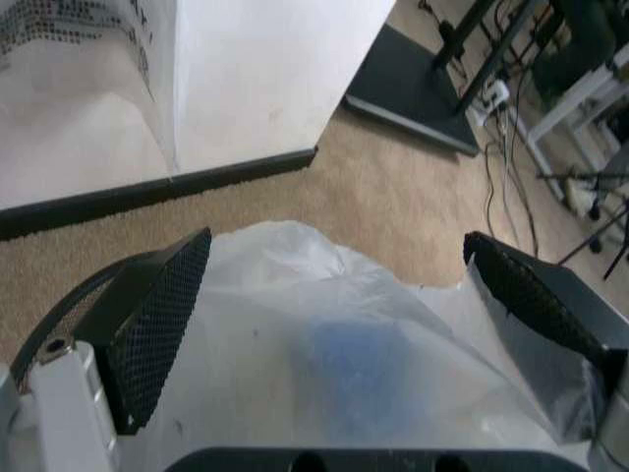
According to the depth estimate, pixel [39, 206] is 45.4 centimeters from the camera.
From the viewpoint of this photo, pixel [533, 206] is 156.7 centimeters away.
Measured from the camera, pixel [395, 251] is 87.8 centimeters away.
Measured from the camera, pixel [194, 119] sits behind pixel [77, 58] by 17.3 centimeters.
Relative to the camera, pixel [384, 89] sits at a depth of 104.0 centimeters.
